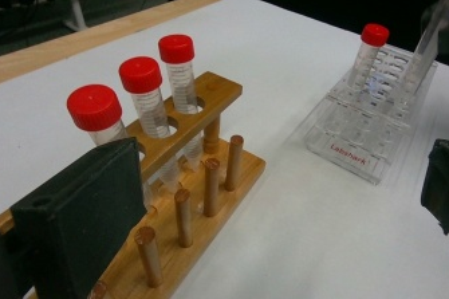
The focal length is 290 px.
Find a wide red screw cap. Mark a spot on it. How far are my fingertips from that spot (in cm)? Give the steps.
Where the fingertips would meet: pixel (279, 157), depth ≈ 11.4 cm
Wide red screw cap: pixel (176, 43), depth ≈ 17.3 cm
Forward = object depth - fingertip depth = 17.3 - 11.4 = 5.9 cm
Right of the fingertips ≈ -5.6 cm
Down from the fingertips ≈ -6.4 cm
Straight-line distance = sqrt(forward^2 + right^2 + down^2) = sqrt(5.9^2 + (-5.6)^2 + (-6.4)^2) = 10.4 cm
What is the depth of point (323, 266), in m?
0.22
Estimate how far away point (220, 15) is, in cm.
54.4
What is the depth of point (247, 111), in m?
0.35
